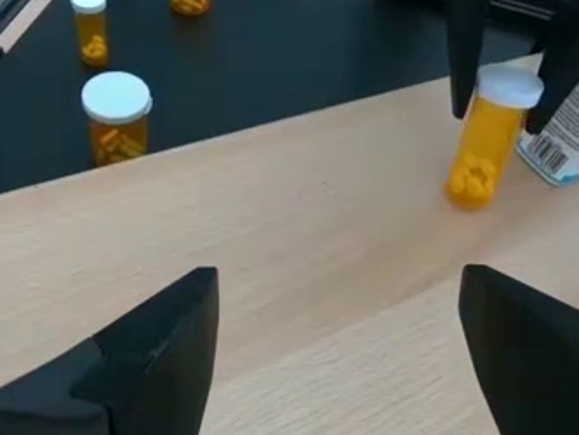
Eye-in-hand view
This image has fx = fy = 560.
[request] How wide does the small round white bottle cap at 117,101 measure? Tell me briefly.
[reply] Best guess: 45 mm.
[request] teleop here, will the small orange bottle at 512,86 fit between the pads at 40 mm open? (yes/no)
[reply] yes
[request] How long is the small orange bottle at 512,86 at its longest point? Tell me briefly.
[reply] 65 mm or so.
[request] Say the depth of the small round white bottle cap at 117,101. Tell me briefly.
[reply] 379 mm or so.
